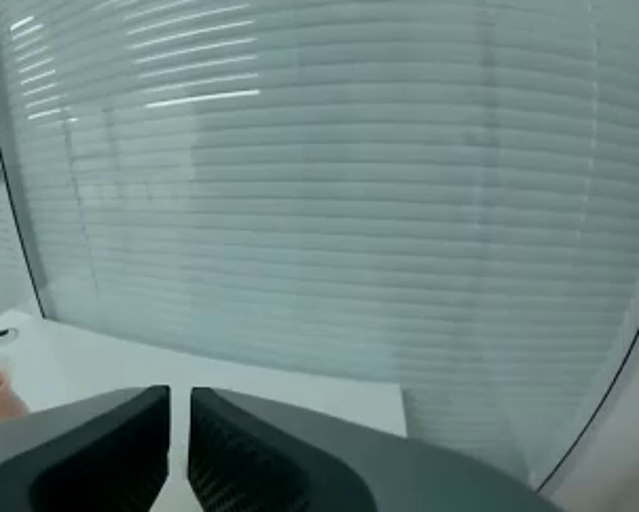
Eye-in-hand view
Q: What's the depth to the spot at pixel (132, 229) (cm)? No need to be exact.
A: 43 cm
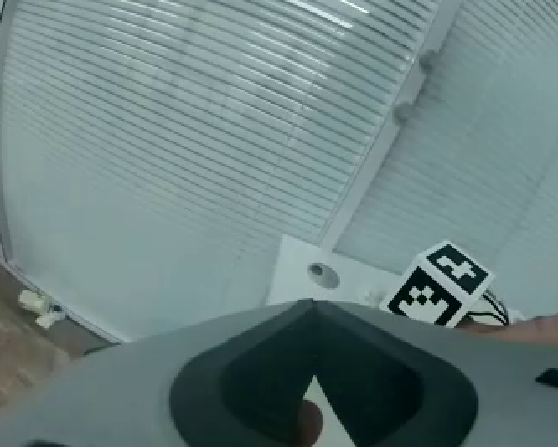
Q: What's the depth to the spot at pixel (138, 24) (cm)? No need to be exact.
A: 37 cm
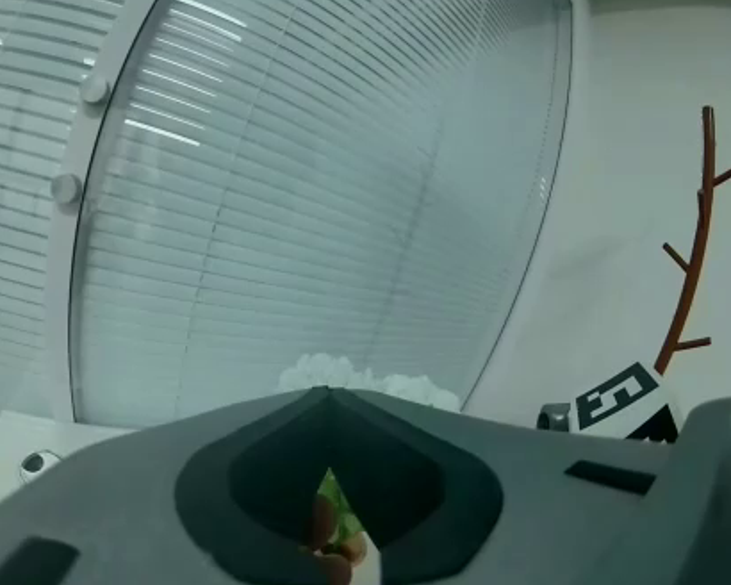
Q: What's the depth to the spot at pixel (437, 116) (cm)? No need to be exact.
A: 44 cm
